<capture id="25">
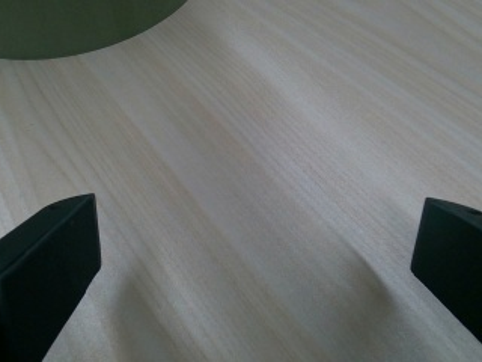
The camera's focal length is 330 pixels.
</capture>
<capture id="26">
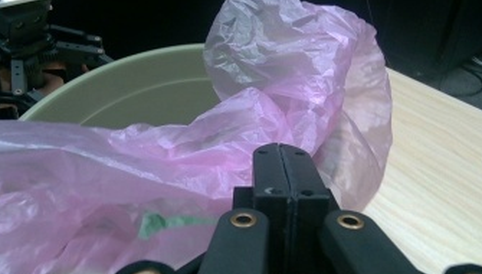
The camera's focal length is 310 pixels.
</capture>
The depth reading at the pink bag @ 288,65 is 16 cm.
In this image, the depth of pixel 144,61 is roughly 30 cm.
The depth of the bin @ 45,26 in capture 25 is 14 cm.
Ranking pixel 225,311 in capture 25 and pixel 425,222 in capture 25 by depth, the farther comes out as pixel 225,311 in capture 25.
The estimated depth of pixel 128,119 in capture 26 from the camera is 31 cm.
